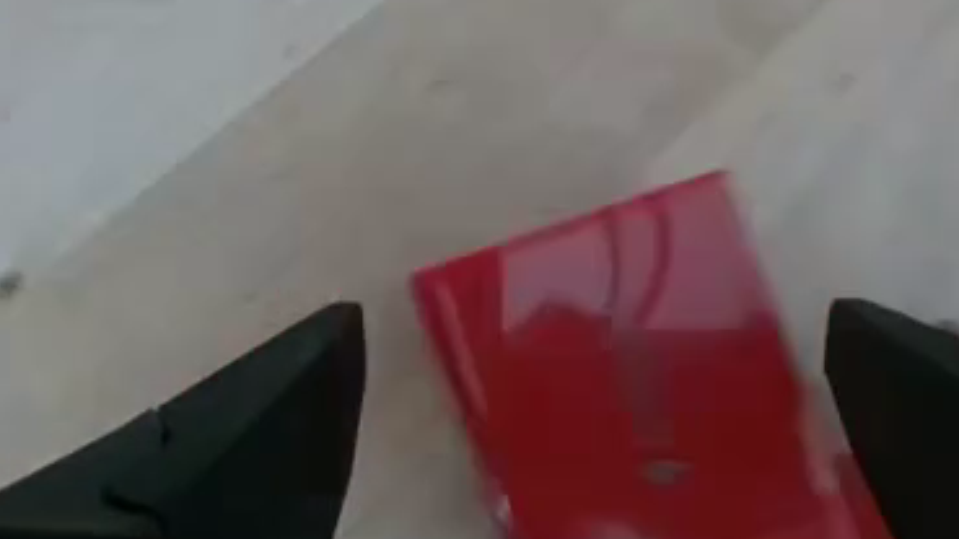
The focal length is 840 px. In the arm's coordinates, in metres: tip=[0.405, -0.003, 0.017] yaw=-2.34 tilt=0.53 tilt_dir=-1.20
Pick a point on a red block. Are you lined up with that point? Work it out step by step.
Red block: pixel (651, 395)
Going straight down, the gripper lands at: (592, 328)
Offset right in the picture ≈ 0.006 m
Offset up in the picture ≈ -0.008 m
Picture right, in the arm's axes = (cos(yaw), sin(yaw)) = (cos(-2.34), sin(-2.34)) = (-0.696, -0.718)
Picture up, in the arm's axes = (-sin(yaw), cos(yaw)) = (0.718, -0.696)
Move = offset right × picture right + offset up × picture up = 0.006 × (-0.696, -0.718) + (-0.008) × (0.718, -0.696) = (-0.010, 0.001) m
Goal = tip + move = (0.405, -0.003) + (-0.010, 0.001) = (0.395, -0.002) m
Length of the move = √((-0.010)² + 0.001²) = 0.010 m
Lined up (within 0.02 m)? 0.010 < 0.02, so yes
